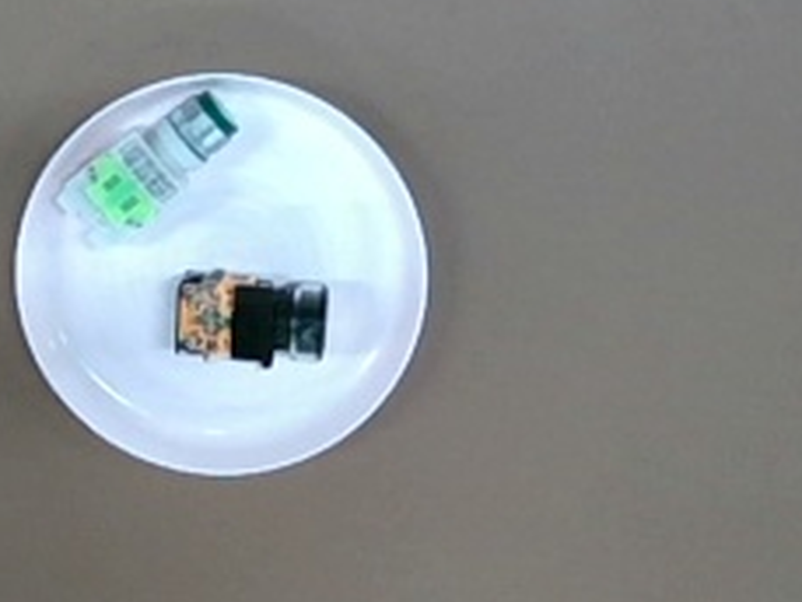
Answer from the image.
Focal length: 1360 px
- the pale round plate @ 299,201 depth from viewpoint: 24 inches
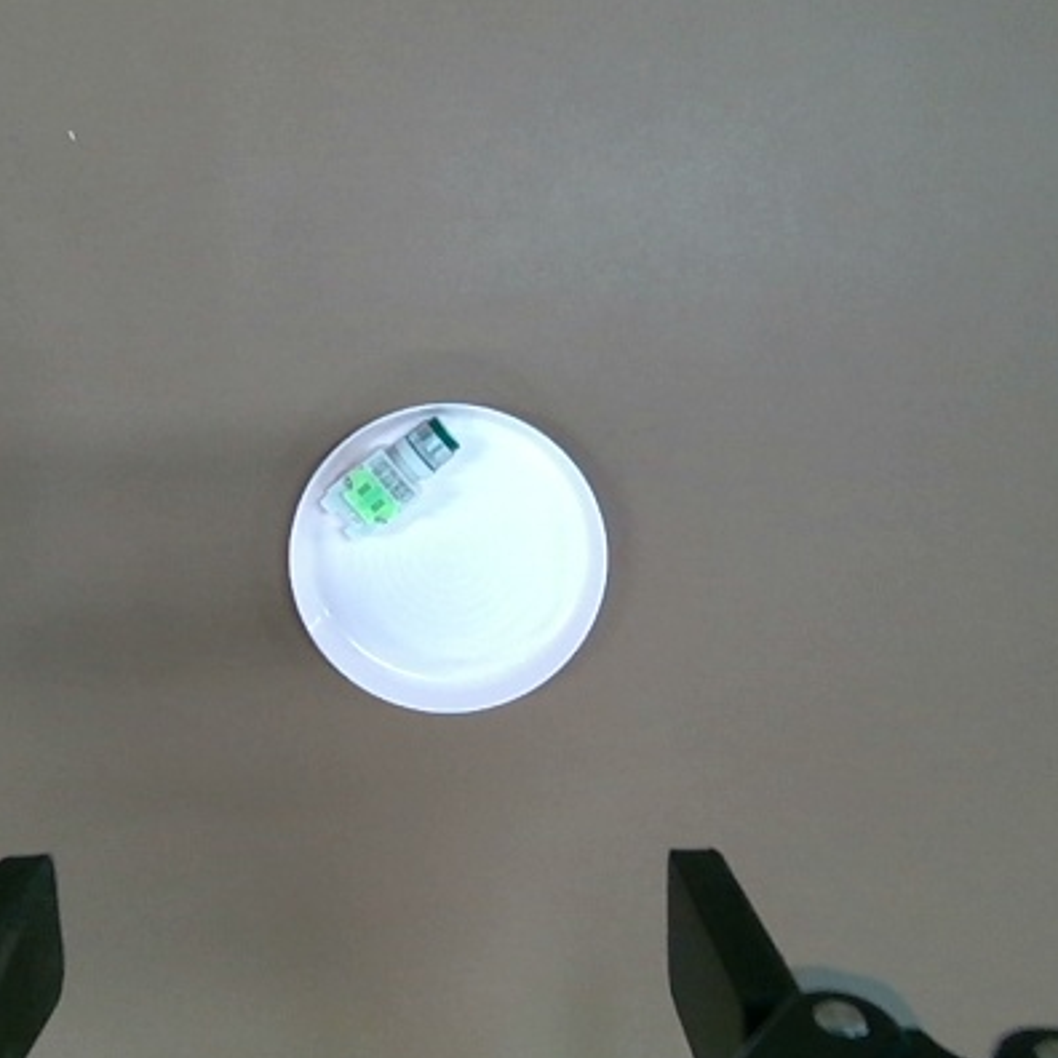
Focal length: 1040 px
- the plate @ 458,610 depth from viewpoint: 24 inches
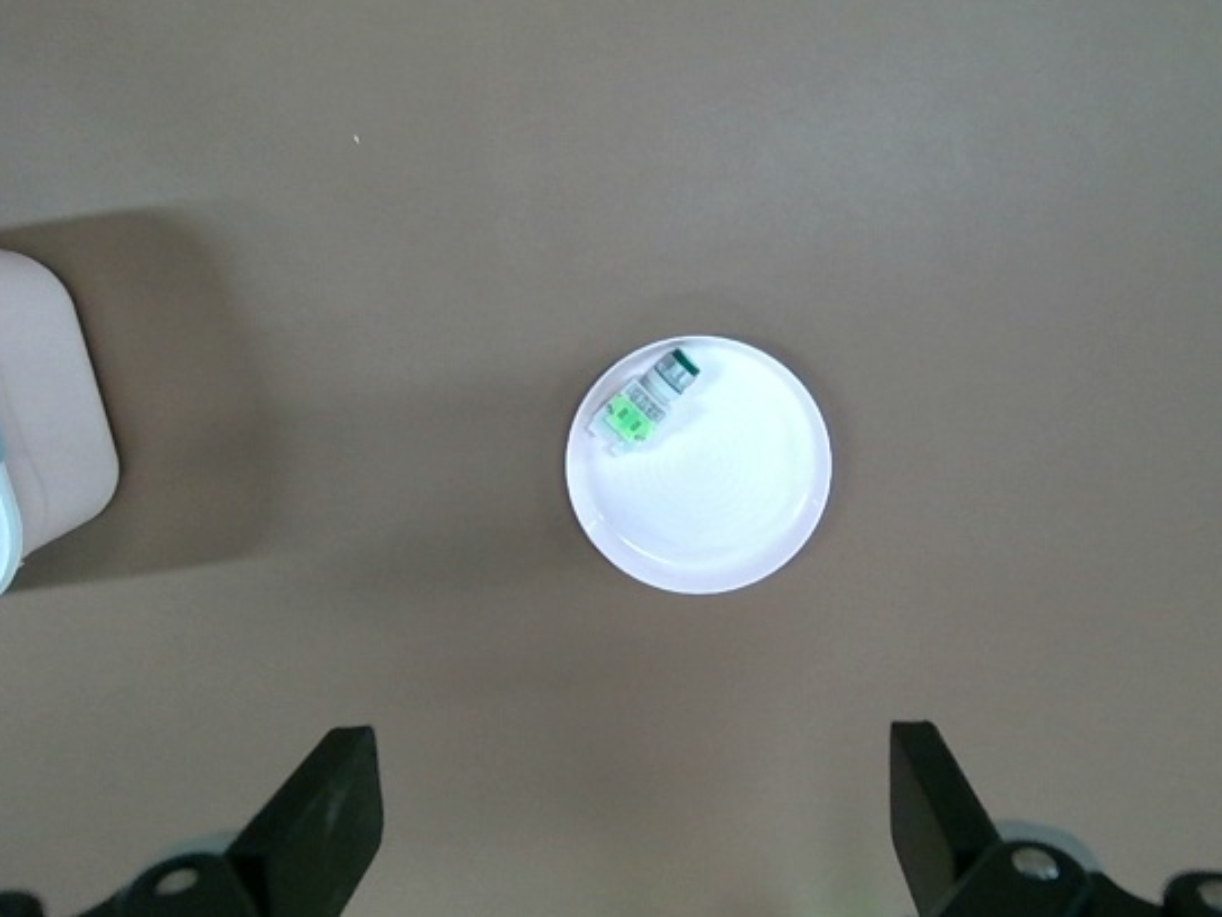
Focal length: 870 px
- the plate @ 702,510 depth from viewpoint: 25 inches
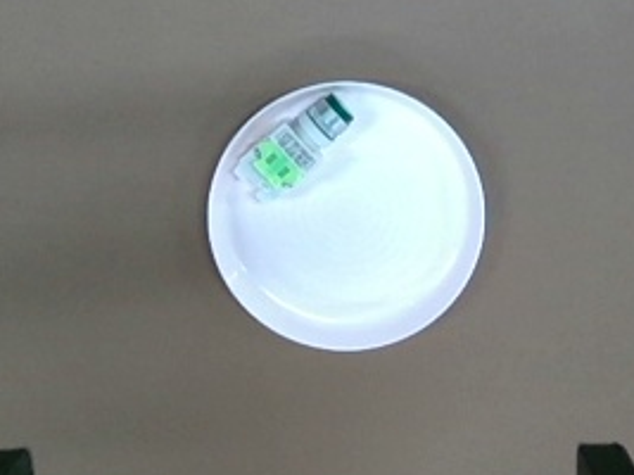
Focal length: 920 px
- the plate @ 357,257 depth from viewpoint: 25 inches
